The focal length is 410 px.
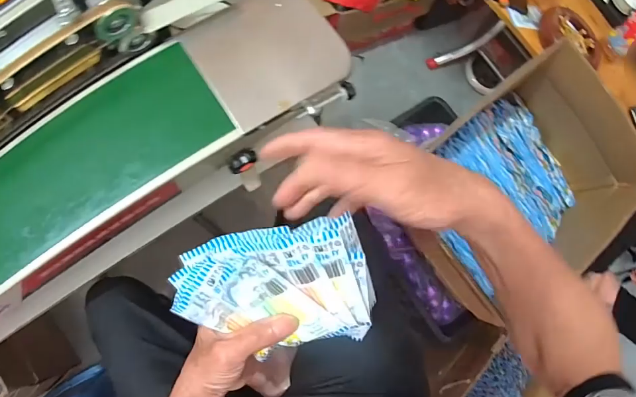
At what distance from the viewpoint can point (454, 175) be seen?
263 millimetres

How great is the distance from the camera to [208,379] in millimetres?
314

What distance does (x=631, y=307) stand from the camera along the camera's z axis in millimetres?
1060

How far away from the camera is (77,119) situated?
0.405 meters

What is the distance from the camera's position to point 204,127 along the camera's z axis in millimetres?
436

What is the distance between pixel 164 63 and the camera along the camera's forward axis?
44.2cm

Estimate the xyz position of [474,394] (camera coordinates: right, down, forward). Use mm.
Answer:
(389, 465, 847)

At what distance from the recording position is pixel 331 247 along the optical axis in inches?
10.83

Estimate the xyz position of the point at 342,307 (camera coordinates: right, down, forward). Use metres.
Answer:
(0.019, 0.083, 0.301)

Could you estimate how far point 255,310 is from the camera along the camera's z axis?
309mm

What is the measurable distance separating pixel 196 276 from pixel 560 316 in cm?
29.2

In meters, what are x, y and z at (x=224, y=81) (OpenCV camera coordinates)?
(-0.100, -0.128, 0.421)

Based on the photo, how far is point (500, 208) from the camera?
0.878 feet
